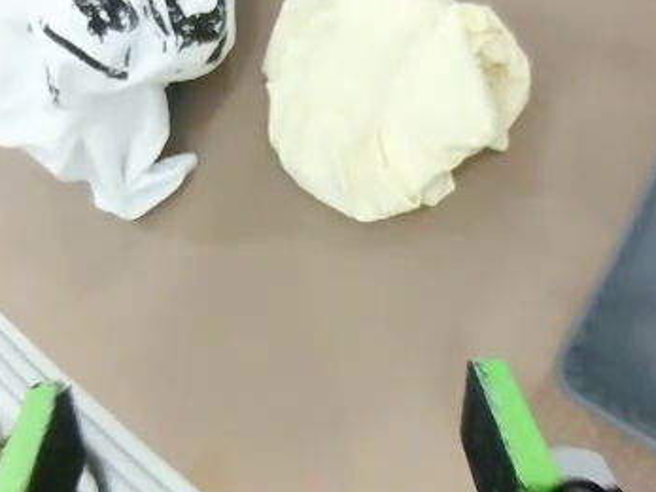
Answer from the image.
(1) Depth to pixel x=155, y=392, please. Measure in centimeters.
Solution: 64.4cm
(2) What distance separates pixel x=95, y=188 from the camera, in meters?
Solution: 0.638m
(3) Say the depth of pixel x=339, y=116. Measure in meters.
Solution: 0.568m
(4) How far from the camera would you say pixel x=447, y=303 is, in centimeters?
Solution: 55.9cm
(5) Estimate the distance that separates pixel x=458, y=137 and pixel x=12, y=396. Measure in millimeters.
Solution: 719mm
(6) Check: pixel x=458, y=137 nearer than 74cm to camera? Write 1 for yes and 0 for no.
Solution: 1
